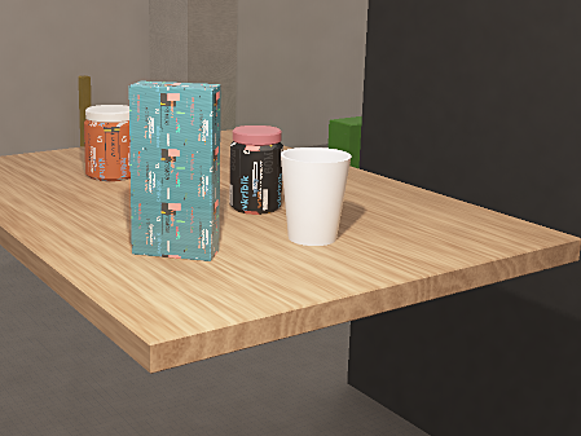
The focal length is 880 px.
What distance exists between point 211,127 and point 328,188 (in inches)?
6.31

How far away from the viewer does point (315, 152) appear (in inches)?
41.25

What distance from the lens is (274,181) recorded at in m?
1.12

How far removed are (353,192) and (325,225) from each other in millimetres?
250

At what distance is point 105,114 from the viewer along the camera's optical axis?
1.23 metres

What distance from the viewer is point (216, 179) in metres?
0.94

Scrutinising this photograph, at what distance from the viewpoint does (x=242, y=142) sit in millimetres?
1100

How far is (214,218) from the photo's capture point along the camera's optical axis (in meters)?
0.95

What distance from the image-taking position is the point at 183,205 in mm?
935

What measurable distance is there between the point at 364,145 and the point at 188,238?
38.33 inches

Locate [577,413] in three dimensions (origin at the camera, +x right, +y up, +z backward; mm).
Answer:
(479, -328, -1536)

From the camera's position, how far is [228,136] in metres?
1.59

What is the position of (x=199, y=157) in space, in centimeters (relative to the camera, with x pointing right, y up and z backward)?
(-9.5, 6.4, -91.7)

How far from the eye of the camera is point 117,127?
1235mm

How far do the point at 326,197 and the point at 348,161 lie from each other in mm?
48

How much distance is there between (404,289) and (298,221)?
155 millimetres

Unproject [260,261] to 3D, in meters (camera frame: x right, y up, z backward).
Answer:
(-0.032, -0.048, -0.955)
